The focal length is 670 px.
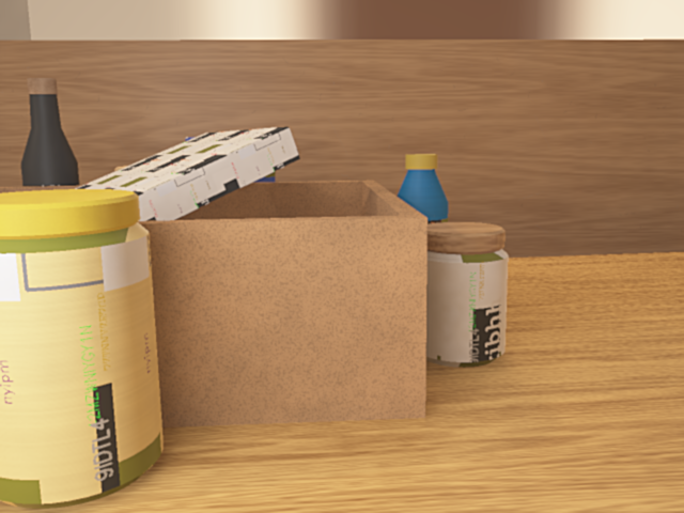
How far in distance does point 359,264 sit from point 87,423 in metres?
0.163

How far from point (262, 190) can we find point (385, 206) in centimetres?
21.8

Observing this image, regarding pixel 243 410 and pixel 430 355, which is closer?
pixel 243 410

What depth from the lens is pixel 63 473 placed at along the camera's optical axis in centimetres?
29.8

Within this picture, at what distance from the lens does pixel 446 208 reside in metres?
0.621

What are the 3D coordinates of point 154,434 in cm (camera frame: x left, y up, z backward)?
(9.4, -8.9, -33.4)

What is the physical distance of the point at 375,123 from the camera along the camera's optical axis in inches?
42.65

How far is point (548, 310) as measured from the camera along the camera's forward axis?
24.68 inches

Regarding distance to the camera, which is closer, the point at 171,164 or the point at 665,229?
the point at 171,164

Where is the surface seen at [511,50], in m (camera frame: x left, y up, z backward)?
(-0.276, 0.335, -1.084)

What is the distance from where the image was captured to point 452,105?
1.091 meters

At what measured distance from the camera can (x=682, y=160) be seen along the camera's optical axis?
3.768 ft

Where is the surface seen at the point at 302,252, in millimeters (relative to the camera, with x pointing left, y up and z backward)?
(22, 2, -374)

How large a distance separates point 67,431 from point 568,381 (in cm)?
31.6

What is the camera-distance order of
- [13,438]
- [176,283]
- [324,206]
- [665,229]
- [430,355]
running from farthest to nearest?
1. [665,229]
2. [324,206]
3. [430,355]
4. [176,283]
5. [13,438]

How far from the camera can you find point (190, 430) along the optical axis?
38.5 centimetres

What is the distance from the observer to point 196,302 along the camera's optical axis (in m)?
0.376

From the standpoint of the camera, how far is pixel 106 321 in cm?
29.8

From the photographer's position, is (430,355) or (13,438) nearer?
(13,438)

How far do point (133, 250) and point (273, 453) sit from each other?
0.433 ft

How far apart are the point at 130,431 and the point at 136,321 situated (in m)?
0.052

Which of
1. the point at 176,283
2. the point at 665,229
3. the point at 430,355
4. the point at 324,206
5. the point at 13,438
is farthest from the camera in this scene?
the point at 665,229

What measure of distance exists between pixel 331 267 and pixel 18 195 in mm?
165
